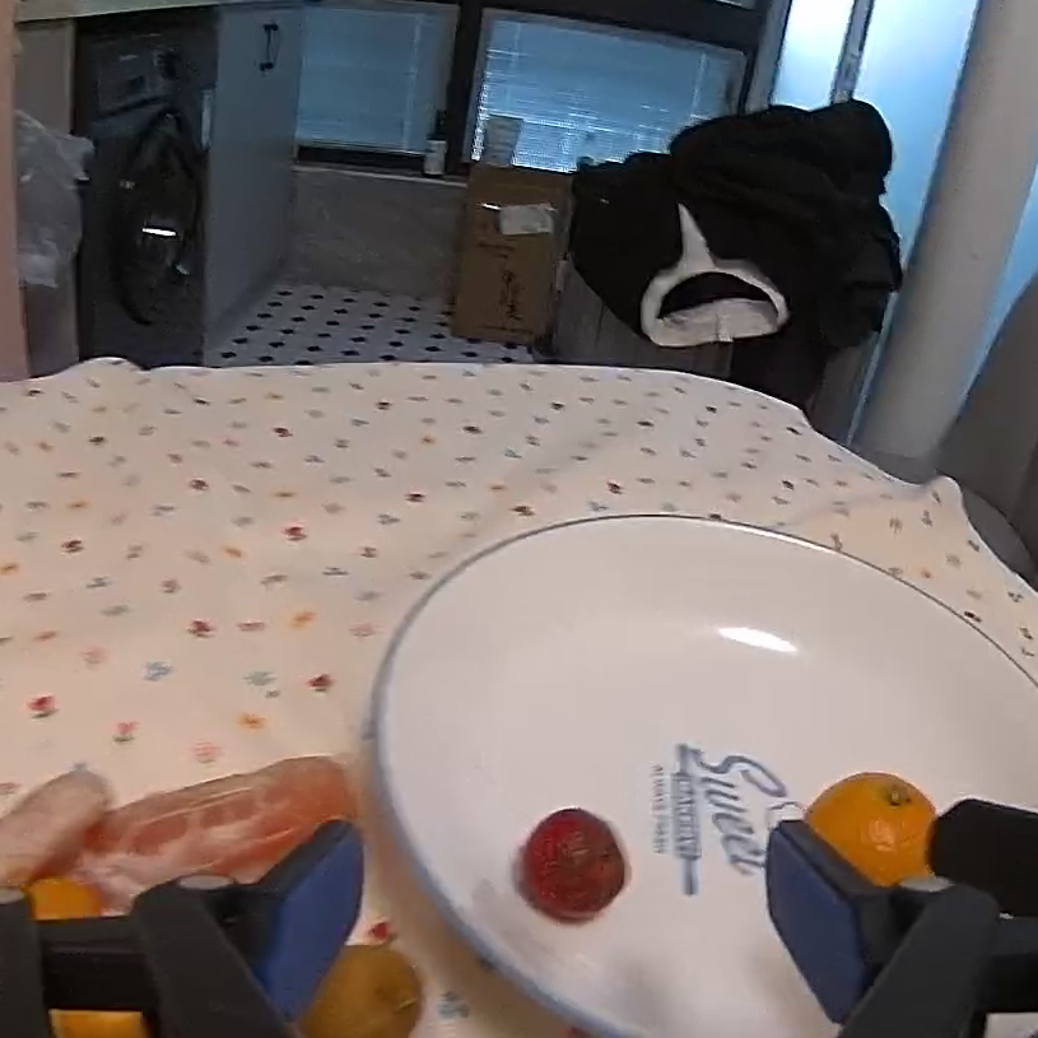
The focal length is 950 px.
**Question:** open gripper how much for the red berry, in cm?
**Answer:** 2.6 cm

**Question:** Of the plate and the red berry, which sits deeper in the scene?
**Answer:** the plate

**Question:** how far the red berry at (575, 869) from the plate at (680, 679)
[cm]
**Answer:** 9.9 cm

